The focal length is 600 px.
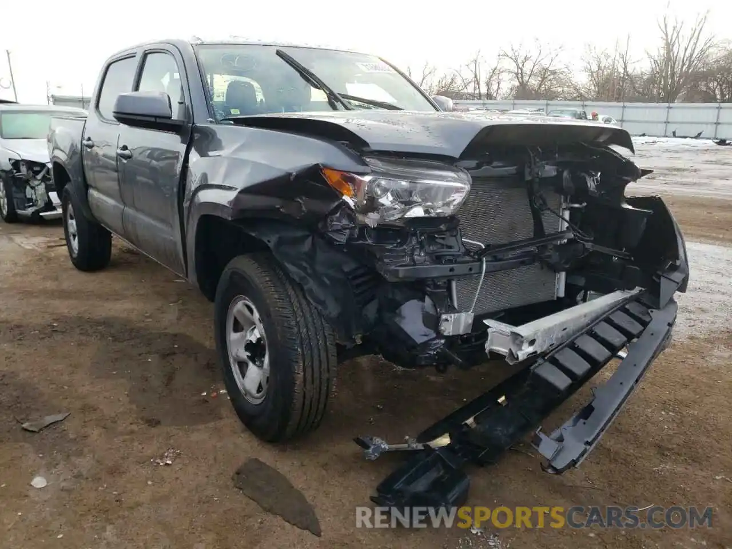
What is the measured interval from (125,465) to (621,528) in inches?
85.1

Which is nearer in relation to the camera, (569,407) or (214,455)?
(214,455)

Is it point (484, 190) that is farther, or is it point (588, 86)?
point (588, 86)

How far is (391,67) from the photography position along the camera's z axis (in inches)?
175

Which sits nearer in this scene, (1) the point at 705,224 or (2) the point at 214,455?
(2) the point at 214,455

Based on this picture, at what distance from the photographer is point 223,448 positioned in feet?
9.50

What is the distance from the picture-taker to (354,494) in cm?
259

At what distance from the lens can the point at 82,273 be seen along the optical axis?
594cm

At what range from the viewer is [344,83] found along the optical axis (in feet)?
12.3

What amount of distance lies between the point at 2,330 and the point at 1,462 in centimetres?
196

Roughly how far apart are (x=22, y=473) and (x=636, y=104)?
36.5 metres

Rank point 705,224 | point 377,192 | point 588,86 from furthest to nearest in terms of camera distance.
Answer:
point 588,86, point 705,224, point 377,192

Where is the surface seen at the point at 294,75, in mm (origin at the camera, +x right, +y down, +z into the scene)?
(-429, -1201, 3623)

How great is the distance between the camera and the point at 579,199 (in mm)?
3057

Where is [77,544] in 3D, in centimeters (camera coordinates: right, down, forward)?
(-107, 101, 224)

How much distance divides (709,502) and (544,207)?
1.46 m

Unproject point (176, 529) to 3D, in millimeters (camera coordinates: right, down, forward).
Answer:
(-738, 992, 2340)

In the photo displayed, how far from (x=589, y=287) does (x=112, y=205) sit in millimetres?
3398

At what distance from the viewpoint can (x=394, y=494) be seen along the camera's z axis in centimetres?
240

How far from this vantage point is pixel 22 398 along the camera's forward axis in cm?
333

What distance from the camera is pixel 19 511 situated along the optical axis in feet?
7.88

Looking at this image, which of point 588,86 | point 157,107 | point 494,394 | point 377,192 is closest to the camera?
point 377,192

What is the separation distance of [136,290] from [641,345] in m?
4.26
